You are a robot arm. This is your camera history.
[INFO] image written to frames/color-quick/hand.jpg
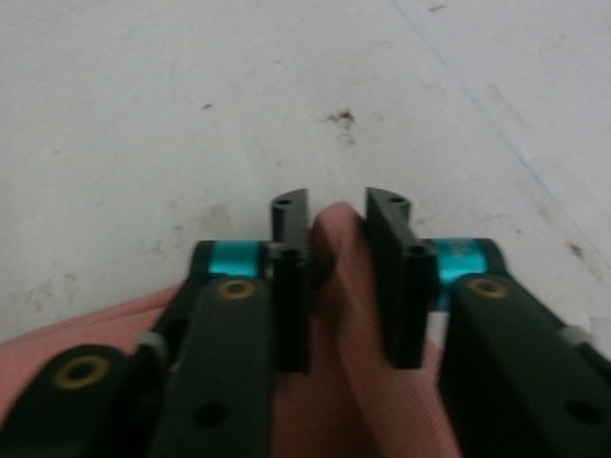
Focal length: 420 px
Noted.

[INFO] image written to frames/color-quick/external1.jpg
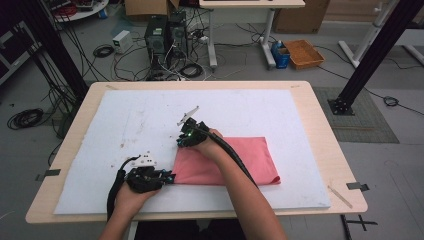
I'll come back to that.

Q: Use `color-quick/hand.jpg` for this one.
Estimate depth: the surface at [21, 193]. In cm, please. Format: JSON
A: {"value_cm": 12.2}
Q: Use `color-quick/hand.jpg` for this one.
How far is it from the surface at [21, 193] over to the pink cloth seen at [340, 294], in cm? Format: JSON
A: {"value_cm": 10.1}
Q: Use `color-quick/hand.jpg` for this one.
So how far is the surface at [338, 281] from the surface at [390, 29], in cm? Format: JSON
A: {"value_cm": 10.0}
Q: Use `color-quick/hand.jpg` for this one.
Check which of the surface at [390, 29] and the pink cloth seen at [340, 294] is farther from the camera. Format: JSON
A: {"value": "surface at [390, 29]"}
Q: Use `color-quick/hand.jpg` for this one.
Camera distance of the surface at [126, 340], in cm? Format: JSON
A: {"value_cm": 8.9}
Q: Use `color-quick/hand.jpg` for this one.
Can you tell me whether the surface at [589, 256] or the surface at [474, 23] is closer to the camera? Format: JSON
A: {"value": "surface at [589, 256]"}
